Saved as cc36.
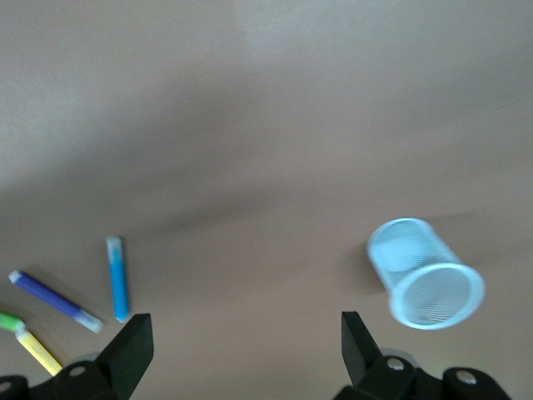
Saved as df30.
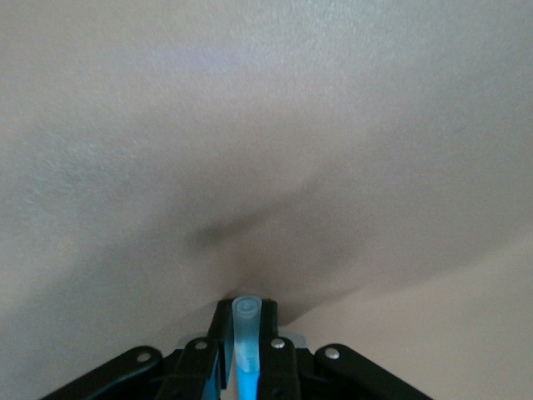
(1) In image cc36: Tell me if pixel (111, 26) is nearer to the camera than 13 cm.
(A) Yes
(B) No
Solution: (B)
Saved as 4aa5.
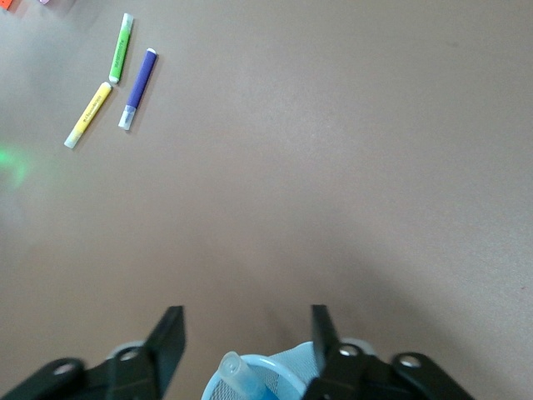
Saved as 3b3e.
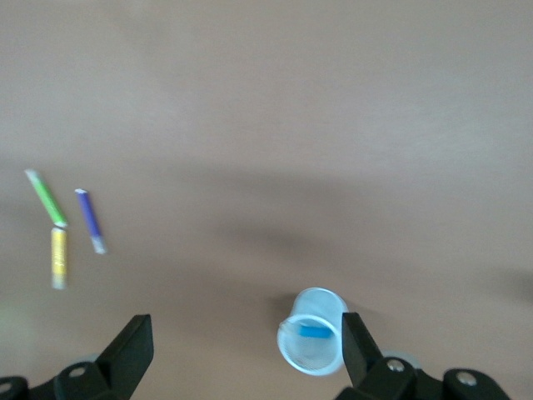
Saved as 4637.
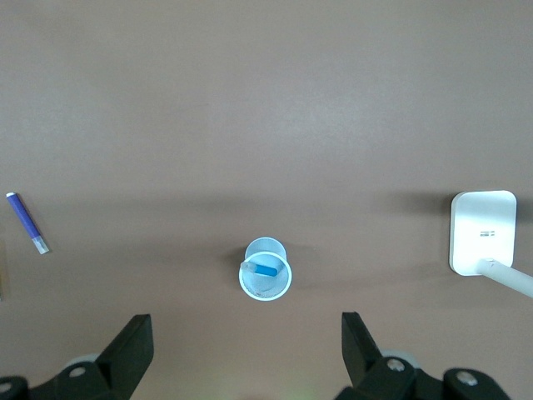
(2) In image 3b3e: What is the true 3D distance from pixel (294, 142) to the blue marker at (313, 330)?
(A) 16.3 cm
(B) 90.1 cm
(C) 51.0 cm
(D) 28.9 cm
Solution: (D)
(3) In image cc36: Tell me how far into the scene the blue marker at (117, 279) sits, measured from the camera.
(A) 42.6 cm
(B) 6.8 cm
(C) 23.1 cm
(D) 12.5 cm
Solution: (A)
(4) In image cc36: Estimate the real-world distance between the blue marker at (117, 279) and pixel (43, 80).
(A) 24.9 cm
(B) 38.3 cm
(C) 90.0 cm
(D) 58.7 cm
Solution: (A)
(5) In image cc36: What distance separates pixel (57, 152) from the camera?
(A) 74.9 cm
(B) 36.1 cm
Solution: (B)
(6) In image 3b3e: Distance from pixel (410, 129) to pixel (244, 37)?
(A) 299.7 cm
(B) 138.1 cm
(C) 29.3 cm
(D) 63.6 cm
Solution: (C)
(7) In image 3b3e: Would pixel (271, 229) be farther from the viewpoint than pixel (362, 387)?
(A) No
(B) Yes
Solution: (B)
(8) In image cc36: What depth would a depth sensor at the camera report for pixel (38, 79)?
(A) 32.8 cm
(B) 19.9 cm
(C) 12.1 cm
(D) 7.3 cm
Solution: (A)
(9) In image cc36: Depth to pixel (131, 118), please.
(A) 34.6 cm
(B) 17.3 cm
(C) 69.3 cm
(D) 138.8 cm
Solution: (A)
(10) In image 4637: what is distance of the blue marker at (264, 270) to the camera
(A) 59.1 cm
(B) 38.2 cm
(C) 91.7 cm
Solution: (A)
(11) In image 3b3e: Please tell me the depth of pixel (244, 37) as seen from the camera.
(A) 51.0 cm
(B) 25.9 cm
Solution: (A)
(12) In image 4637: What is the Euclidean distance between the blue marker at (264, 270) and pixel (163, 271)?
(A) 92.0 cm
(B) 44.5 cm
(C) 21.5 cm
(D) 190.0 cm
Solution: (C)
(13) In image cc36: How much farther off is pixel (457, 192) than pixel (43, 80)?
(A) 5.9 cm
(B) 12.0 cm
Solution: (A)
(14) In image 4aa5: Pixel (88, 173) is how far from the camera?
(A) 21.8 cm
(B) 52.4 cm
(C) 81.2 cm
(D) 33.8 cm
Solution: (B)
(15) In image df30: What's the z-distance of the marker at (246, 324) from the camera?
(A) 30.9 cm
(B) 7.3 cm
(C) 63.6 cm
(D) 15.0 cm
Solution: (D)
